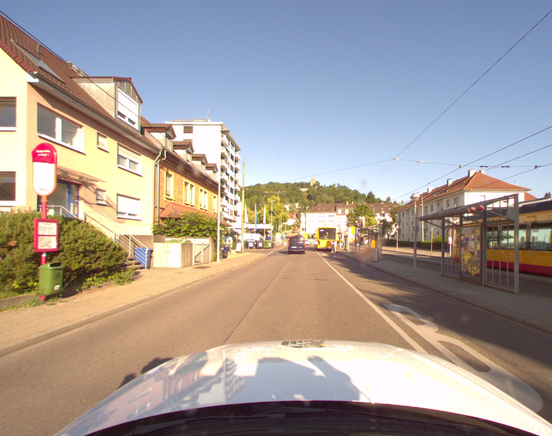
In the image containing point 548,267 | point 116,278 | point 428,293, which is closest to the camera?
point 428,293

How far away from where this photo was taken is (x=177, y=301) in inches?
287

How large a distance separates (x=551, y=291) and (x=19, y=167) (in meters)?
18.9

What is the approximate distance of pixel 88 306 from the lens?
6.40 m

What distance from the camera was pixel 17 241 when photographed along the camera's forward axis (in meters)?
6.48

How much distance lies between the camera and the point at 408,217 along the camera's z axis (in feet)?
226

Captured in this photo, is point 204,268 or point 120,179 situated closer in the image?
point 204,268

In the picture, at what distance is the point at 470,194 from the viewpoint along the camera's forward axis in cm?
4272

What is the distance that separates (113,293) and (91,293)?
0.53 m

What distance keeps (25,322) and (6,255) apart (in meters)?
2.14

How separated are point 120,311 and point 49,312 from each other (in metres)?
1.22

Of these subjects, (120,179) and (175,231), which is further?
(175,231)

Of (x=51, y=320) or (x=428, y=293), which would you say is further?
(x=428, y=293)

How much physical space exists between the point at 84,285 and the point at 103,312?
2501 mm

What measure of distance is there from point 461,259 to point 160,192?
18842mm

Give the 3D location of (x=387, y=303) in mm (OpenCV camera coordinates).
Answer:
(2810, 2110, 6279)

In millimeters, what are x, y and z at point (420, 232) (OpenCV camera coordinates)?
(34379, 3320, 59698)

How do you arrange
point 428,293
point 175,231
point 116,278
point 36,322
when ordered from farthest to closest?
1. point 175,231
2. point 116,278
3. point 428,293
4. point 36,322

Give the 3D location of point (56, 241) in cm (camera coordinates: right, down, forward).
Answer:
(-519, 58, 684)

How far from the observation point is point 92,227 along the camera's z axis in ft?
27.3

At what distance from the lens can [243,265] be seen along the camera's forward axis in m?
17.8

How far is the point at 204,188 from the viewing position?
92.7ft

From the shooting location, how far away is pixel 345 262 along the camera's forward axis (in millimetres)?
18532
